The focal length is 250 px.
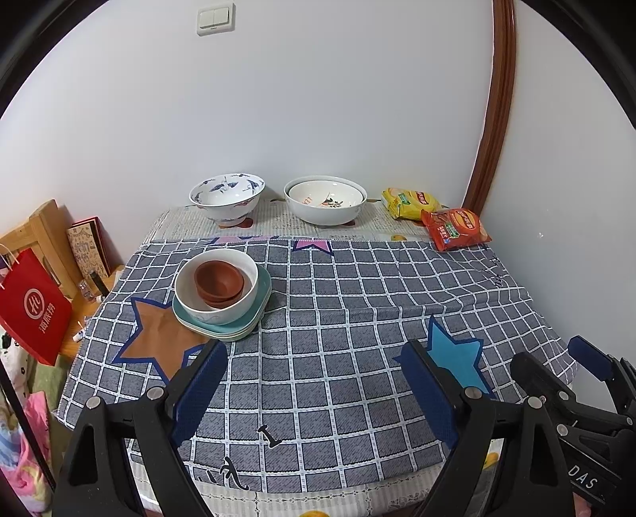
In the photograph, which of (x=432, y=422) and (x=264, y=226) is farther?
(x=264, y=226)

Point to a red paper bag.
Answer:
[34,306]

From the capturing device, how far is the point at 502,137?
0.50m

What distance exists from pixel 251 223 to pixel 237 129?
9.85 inches

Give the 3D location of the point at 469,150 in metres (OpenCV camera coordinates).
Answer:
(0.502, -0.409, 0.597)

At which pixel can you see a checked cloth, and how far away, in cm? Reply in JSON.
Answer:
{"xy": [338, 318], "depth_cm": 35.0}

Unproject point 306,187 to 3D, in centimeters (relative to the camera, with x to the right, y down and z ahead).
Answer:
(-2.0, -23.1, 60.7)

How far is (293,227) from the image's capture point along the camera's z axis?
0.55 metres

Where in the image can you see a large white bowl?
(324, 201)

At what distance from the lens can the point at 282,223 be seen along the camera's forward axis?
555 millimetres

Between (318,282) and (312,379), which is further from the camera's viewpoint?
(318,282)

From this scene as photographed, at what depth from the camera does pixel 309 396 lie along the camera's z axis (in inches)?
10.85

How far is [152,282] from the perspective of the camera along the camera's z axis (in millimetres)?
380

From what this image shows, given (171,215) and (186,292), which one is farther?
(171,215)

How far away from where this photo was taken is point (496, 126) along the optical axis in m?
0.49

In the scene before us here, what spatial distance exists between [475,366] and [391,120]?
1.994 ft

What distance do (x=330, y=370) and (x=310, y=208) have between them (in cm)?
32.1

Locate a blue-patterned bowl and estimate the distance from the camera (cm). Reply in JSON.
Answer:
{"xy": [227, 197], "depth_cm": 58.6}

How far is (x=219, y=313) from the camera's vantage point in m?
0.28

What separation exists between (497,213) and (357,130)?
20.38 inches

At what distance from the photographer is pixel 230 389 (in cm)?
27.0
